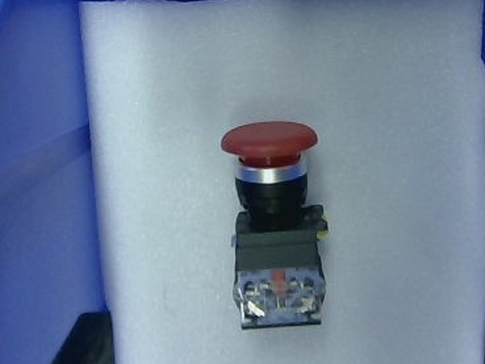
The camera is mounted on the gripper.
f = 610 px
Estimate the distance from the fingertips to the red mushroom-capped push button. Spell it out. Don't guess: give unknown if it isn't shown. eight centimetres
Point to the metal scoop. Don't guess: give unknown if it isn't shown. unknown
